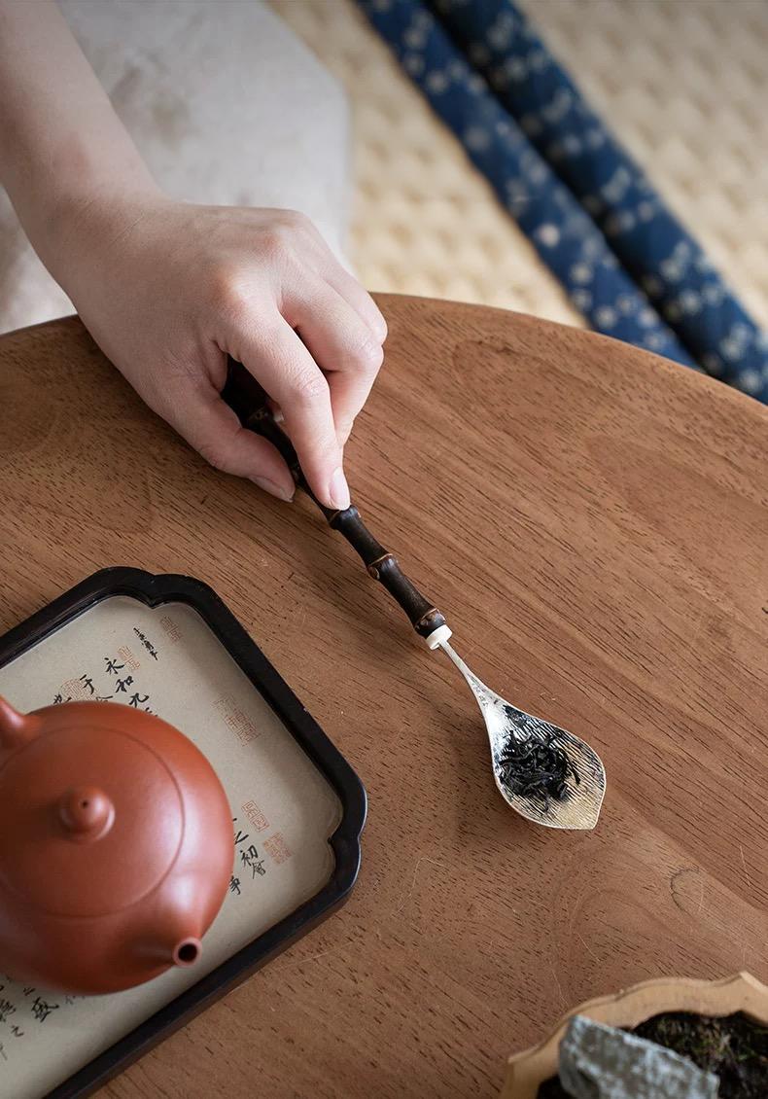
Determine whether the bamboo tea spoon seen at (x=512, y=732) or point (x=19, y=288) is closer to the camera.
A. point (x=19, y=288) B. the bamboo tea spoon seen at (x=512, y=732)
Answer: B
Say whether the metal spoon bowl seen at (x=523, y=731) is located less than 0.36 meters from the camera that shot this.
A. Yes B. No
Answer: B
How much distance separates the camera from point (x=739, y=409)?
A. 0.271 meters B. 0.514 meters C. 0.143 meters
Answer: B
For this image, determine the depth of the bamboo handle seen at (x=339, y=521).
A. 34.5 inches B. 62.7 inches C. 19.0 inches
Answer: C
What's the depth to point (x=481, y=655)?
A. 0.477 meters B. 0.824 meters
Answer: A
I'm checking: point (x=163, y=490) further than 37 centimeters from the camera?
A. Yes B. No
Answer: A
